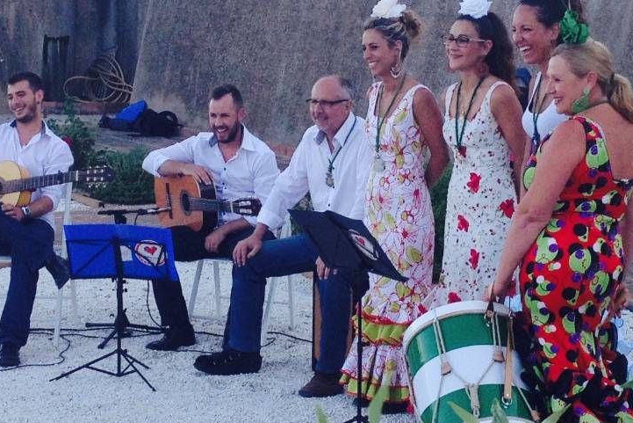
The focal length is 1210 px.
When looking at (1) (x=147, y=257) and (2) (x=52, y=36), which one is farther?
(2) (x=52, y=36)

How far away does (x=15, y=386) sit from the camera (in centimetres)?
580

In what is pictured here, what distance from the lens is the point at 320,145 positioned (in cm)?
588

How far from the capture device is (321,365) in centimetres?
570

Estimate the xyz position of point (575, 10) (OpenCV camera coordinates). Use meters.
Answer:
(0.97, -0.75, 4.59)

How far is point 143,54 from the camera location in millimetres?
17362

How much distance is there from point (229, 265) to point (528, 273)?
16.2 ft

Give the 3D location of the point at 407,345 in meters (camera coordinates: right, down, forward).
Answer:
(0.31, 0.46, 4.17)

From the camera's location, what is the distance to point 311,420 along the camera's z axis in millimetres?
5345

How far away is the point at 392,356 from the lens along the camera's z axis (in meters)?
5.35

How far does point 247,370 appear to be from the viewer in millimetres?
6075

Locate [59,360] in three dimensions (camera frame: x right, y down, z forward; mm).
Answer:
(-1329, 767, 6245)

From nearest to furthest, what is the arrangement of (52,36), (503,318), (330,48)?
(503,318)
(330,48)
(52,36)

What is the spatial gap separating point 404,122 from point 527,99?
1.74ft

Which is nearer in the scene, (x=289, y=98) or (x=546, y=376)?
(x=546, y=376)

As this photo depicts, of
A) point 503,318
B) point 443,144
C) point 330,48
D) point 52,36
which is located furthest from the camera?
point 52,36

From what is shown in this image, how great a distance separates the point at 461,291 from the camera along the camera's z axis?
4.99m

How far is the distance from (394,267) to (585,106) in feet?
4.02

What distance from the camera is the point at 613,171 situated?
403 cm

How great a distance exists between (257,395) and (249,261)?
0.69 meters

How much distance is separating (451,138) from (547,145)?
0.99 m

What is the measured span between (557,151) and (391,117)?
4.72ft

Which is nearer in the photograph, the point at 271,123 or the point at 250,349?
the point at 250,349
